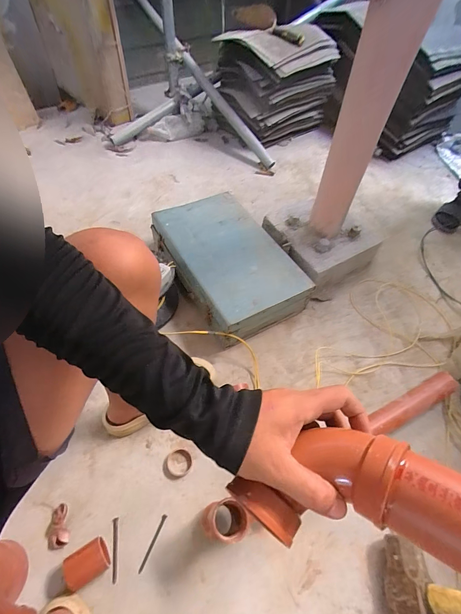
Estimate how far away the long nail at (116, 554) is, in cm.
60.5
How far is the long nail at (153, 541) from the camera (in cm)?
61.8
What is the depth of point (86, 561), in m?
0.55
